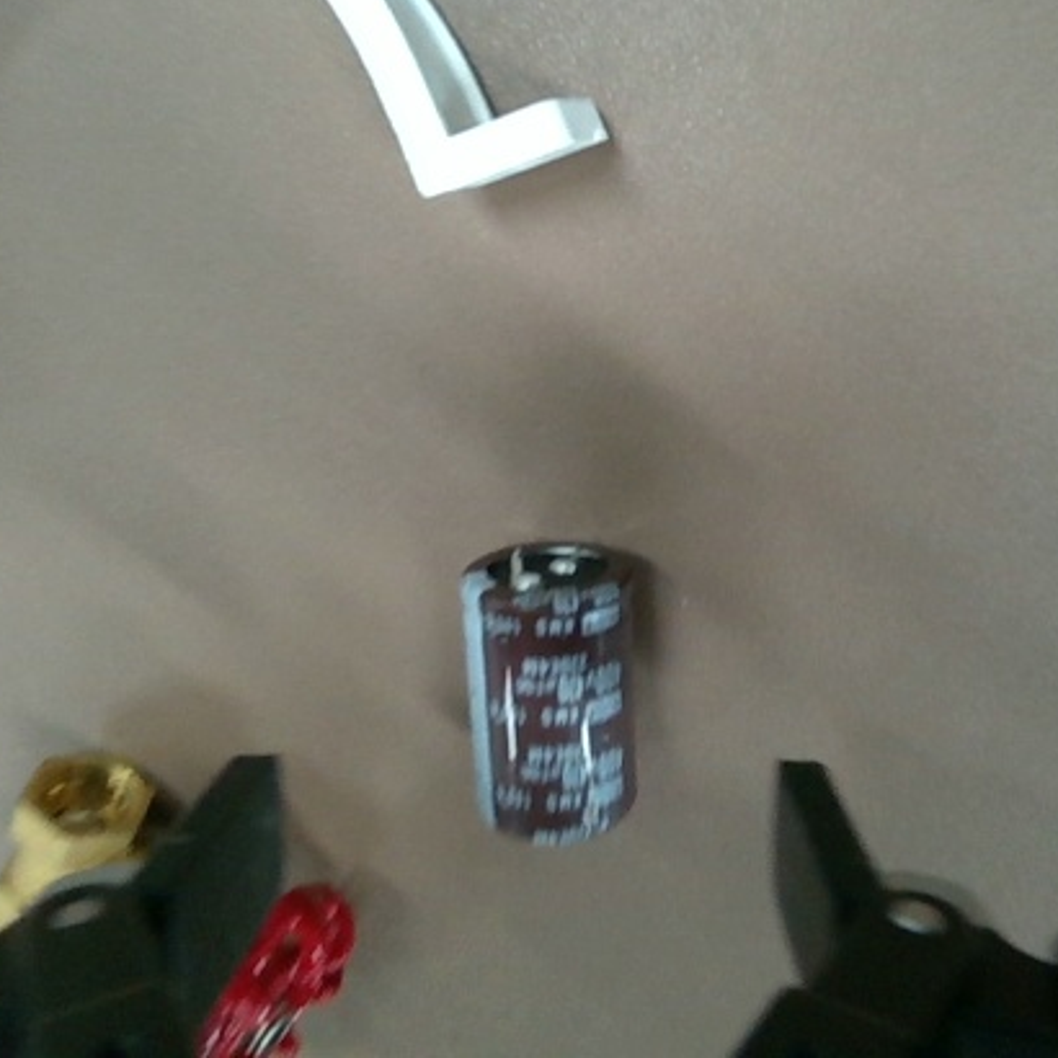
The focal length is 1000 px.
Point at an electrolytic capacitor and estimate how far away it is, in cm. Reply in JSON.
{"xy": [556, 690], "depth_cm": 16.8}
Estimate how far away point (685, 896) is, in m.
0.206
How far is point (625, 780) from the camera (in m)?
0.179
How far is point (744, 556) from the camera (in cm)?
18.6
